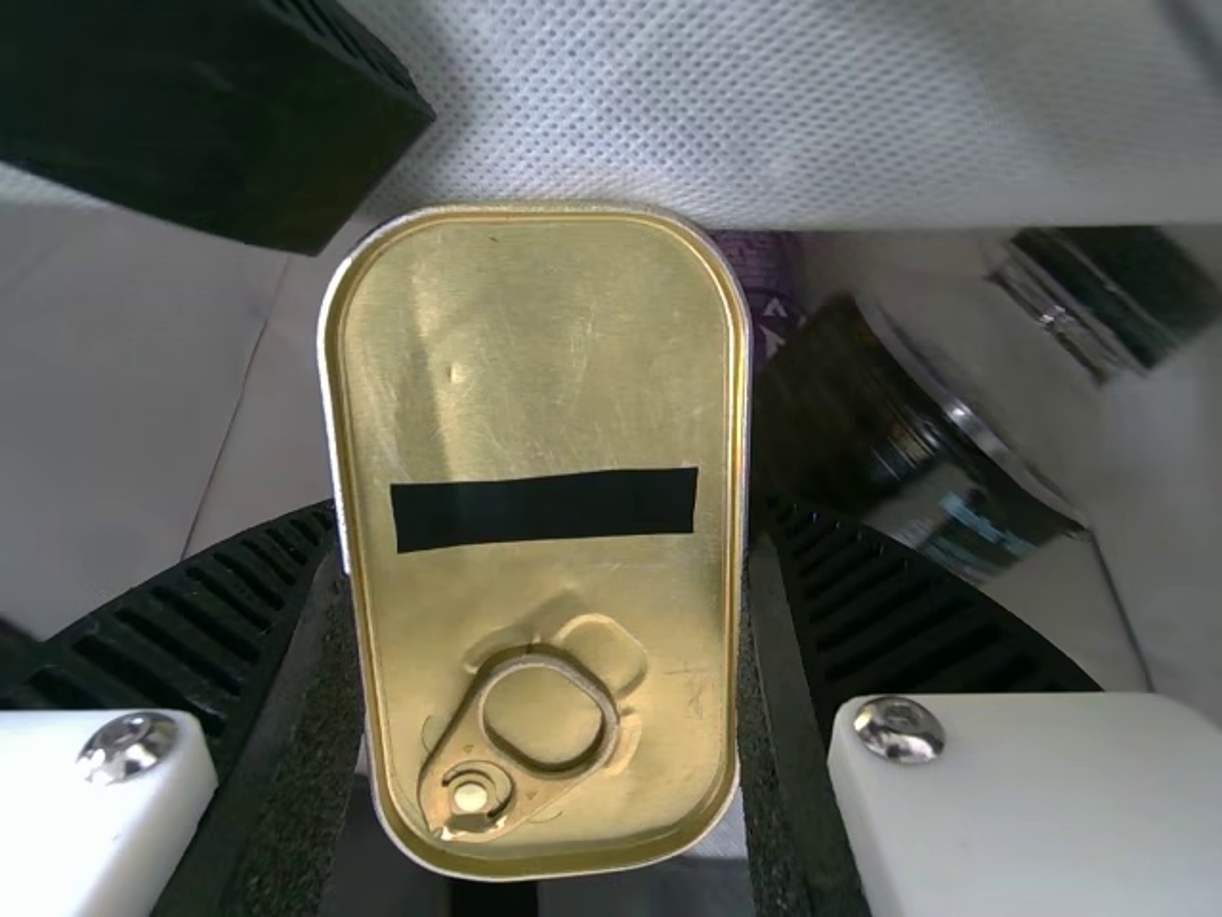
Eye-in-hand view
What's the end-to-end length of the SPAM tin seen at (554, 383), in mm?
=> 95 mm.
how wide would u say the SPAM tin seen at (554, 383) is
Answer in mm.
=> 54 mm.
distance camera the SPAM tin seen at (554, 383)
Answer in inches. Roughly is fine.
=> 4 in.
